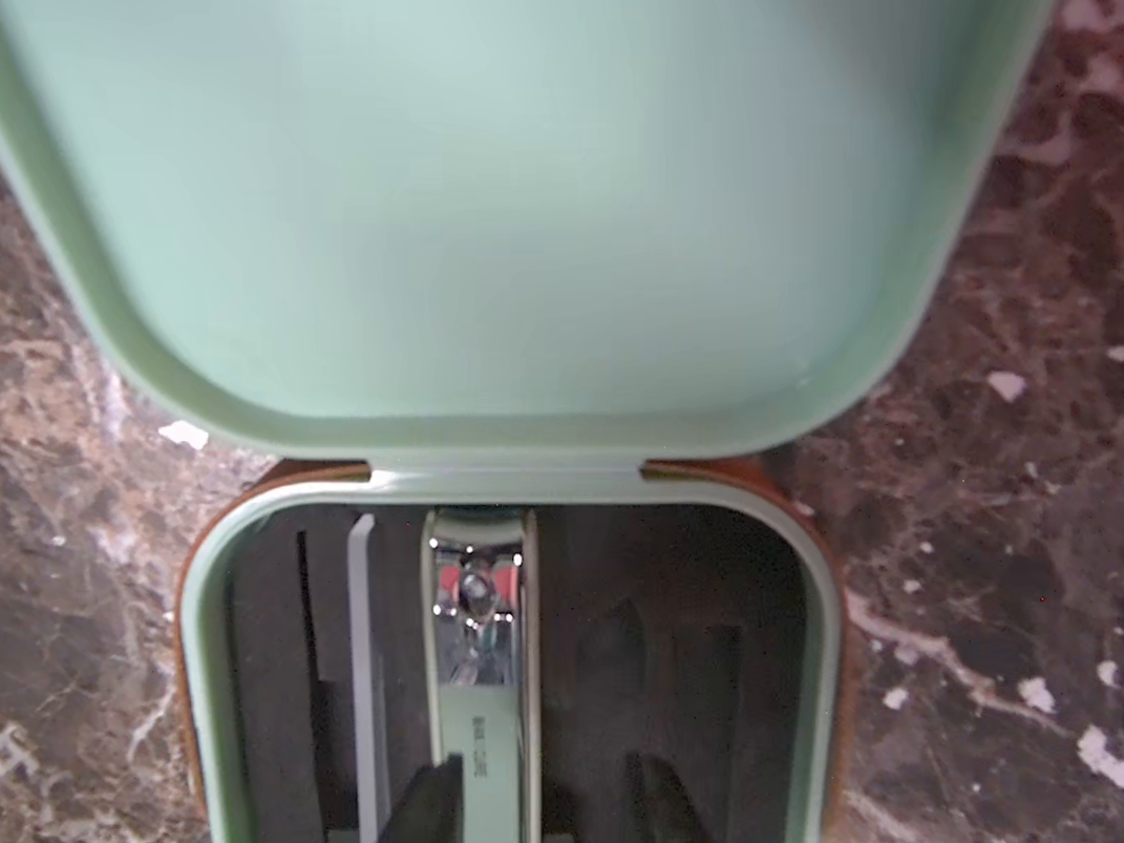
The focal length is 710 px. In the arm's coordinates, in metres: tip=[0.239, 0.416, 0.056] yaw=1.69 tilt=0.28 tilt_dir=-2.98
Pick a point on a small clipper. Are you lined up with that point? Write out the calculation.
Small clipper: at (476, 542)
Spot straight below the gripper: (540, 685)
Offset right in the image: about -0.011 m
Offset up in the image: about 0.025 m
Image right, in the arm's axes = (cos(yaw), sin(yaw)) = (cos(1.69), sin(1.69)) = (-0.119, 0.993)
Image up, in the arm's axes = (-sin(yaw), cos(yaw)) = (-0.993, -0.119)
Move = offset right * image right + offset up * image up = -0.011 * (-0.119, 0.993) + 0.025 * (-0.993, -0.119) = (-0.024, -0.014) m
New position = tip + move = (0.239, 0.416) + (-0.024, -0.014) = (0.215, 0.402) m
Length of the move = sqrt((-0.024)^2 + (-0.014)^2) = 0.028 m
Lined up (within 0.02 m)? 0.028 >= 0.02, so no
